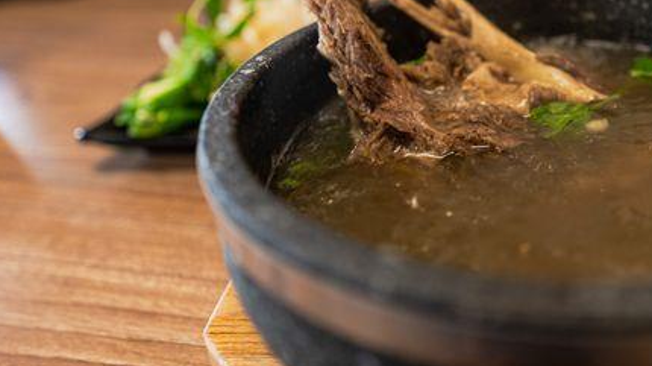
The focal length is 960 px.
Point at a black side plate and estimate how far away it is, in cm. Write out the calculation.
Location: (125, 140)
Edge pixels: (73, 131), (194, 143)
Size in pixels = √((194 − 73)² + (143 − 131)²) = 122 px
True size ≈ 4.5 cm
Distance = focal length × true size / size in pixels = 960 × 4.5 / 122 = 35.4 cm
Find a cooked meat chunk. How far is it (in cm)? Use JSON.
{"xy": [378, 73], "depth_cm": 28.9}
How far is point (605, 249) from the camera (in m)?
0.231
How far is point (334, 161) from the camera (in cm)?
27.6
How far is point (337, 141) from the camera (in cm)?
28.7
